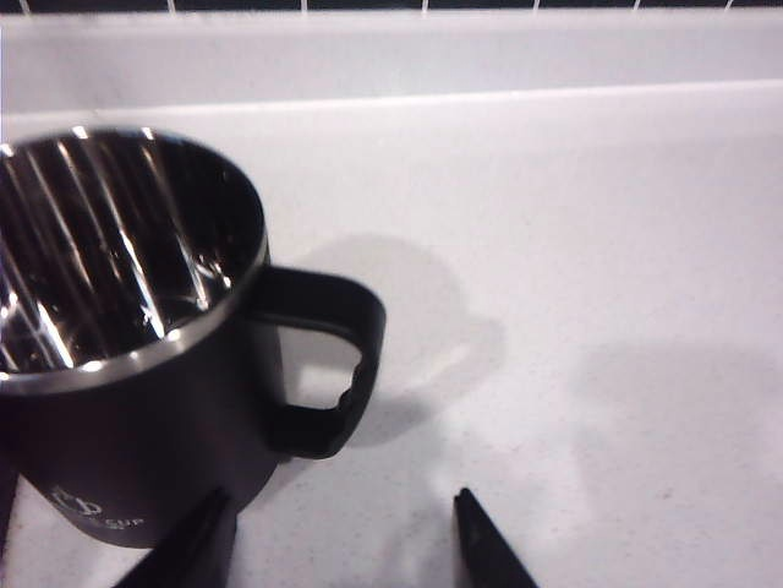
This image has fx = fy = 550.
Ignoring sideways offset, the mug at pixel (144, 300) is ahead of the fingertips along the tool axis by 9.8 cm.
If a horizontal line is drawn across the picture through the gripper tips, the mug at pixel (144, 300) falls above it.
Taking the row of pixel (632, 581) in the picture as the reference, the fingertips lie above it.
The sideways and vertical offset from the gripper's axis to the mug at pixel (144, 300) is 8.0 cm to the left and 2.1 cm down.
